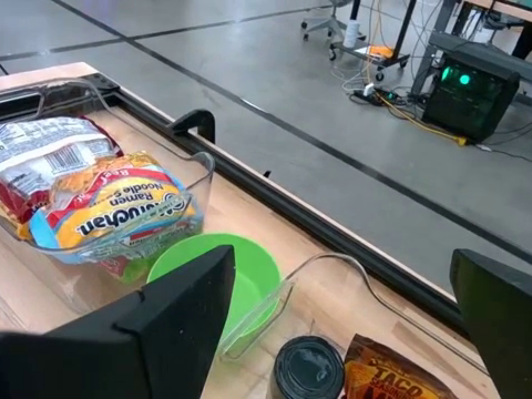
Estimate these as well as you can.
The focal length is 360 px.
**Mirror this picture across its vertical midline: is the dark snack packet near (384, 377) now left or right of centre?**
left

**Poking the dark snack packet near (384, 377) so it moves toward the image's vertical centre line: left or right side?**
right

